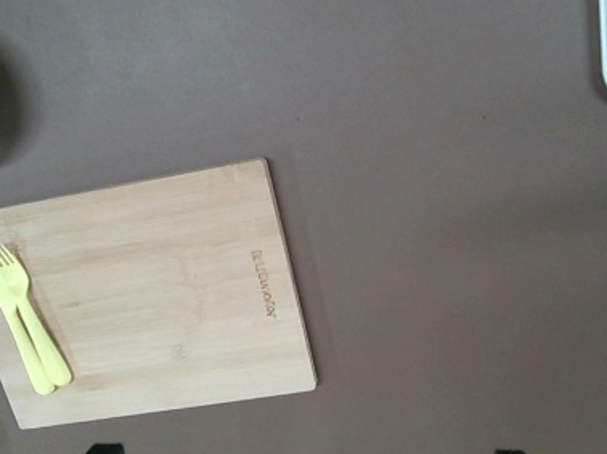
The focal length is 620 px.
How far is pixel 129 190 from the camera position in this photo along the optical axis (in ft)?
1.956

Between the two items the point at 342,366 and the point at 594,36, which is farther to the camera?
the point at 342,366

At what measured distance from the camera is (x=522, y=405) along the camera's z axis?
0.618 metres

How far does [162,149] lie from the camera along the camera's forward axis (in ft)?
1.951

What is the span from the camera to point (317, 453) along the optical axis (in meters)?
0.662

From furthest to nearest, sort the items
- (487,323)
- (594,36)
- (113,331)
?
(113,331), (487,323), (594,36)

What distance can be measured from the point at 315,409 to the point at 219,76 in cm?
34.8

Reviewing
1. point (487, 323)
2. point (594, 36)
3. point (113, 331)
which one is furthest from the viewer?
point (113, 331)

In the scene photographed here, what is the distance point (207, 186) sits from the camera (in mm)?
585

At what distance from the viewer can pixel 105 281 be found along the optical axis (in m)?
0.624

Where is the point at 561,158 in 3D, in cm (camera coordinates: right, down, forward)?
(23.4, -6.2, 55.0)

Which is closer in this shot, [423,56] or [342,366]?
[423,56]

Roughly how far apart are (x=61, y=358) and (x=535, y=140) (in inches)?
20.19

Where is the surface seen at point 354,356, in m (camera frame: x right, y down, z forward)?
(0.052, 0.133, 0.627)

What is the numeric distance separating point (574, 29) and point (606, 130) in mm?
93

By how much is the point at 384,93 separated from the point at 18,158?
13.89 inches

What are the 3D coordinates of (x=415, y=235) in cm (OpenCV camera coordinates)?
(10.7, 0.8, 58.6)

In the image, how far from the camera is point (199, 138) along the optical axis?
0.588m

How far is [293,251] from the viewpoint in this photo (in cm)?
60.6

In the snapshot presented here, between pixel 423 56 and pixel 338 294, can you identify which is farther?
pixel 338 294

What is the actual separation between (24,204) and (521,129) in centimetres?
47.0

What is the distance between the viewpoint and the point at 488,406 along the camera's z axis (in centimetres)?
62.3

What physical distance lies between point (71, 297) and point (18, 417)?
0.161 metres
